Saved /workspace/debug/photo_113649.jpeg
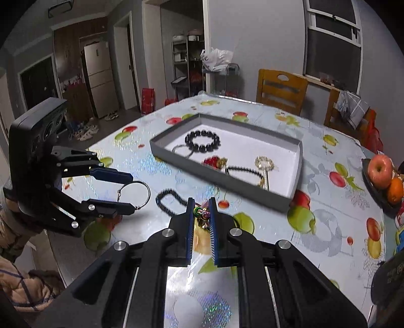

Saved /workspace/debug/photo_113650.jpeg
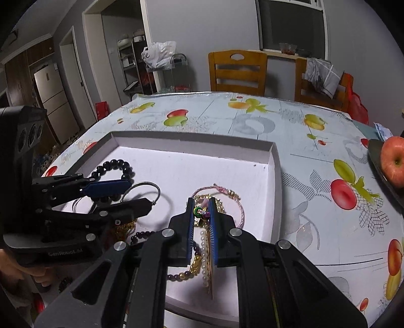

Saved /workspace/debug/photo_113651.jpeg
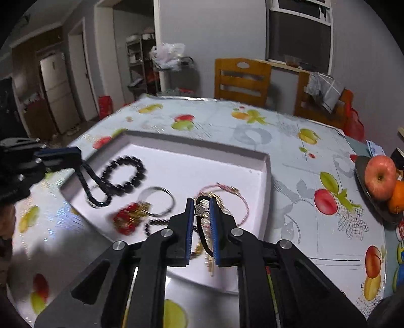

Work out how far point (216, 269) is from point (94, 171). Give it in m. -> approximately 0.266 meters
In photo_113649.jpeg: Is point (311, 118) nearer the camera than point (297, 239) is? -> no
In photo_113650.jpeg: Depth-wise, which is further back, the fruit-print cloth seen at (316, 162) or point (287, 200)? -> the fruit-print cloth seen at (316, 162)
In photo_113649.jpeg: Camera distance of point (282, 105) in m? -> approximately 1.030 meters
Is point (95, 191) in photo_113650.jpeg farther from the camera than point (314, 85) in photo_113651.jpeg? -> no
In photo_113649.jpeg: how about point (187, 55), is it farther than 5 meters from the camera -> no
